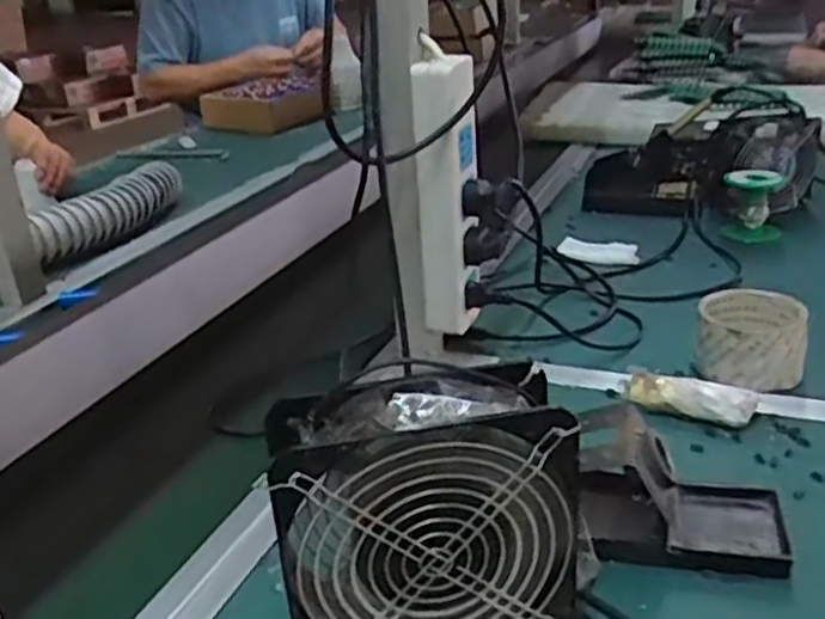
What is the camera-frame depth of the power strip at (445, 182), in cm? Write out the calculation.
Edges: (437, 44), (451, 333)
Physical size across the line of sight ~ 23.3 cm
Size in the image = sqrt((451 - 437)**2 + (333 - 44)**2) = 289 px
Focal length ~ 820 px
Depth = focal length * physical size / size in the image = 820 * 23.3 / 289 = 66.1 cm
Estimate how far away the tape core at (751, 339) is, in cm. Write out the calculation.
Edges: (695, 339), (808, 339)
Physical size across the line of sight ~ 9.3 cm
Size in the image = 808 - 695 = 113 px
Depth = focal length * physical size / size in the image = 820 * 9.3 / 113 = 67.5 cm
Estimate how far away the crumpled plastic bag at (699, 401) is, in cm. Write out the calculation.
Edges: (626, 383), (755, 411)
Physical size across the line of sight ~ 10.2 cm
Size in the image = sqrt((755 - 626)**2 + (411 - 383)**2) = 132 px
Depth = focal length * physical size / size in the image = 820 * 10.2 / 132 = 63.4 cm
